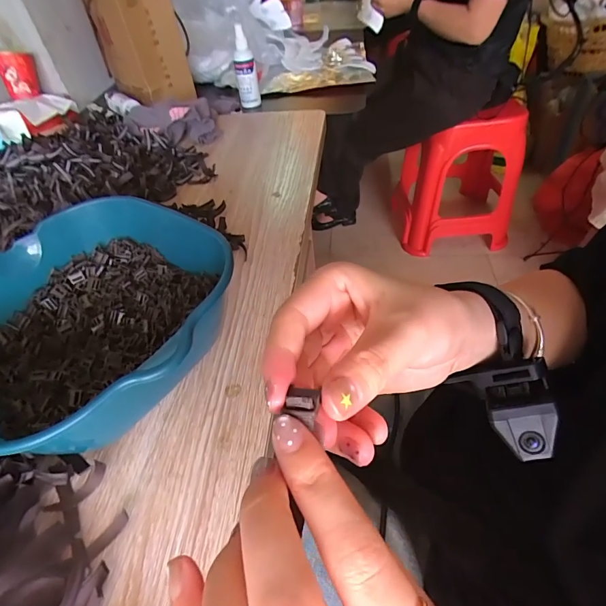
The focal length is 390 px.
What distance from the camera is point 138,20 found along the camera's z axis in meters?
0.678

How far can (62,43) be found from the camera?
828 mm

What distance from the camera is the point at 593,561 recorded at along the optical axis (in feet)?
0.682

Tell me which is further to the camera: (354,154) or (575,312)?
(354,154)

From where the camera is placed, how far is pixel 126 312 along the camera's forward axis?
34.1 centimetres

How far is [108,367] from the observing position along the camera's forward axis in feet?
0.918

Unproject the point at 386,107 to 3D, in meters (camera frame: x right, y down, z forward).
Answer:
(0.236, -0.553, 1.092)

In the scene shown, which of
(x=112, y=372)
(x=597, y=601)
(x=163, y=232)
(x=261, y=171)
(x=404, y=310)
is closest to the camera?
(x=404, y=310)

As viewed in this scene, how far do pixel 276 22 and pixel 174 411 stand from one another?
3.507 feet

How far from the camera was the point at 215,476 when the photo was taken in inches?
10.55

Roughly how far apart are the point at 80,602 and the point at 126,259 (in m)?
0.267

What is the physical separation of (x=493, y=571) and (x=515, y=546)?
0.090 feet

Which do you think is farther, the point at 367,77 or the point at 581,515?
the point at 367,77

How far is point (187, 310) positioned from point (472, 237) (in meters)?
1.361

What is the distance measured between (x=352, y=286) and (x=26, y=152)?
535 millimetres

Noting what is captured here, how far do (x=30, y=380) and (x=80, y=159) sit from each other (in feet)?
1.057

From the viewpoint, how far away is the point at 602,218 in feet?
3.330

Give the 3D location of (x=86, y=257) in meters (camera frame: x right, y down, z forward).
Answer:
(-0.212, -0.044, 0.379)

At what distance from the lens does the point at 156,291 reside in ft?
1.152

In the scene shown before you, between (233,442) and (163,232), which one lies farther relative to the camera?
(163,232)

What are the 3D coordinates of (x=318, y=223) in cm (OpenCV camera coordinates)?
(6.2, -32.1, 156.5)

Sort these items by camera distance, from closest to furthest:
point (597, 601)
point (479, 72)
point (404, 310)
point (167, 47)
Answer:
point (404, 310), point (597, 601), point (167, 47), point (479, 72)

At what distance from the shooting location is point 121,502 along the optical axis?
0.262 metres
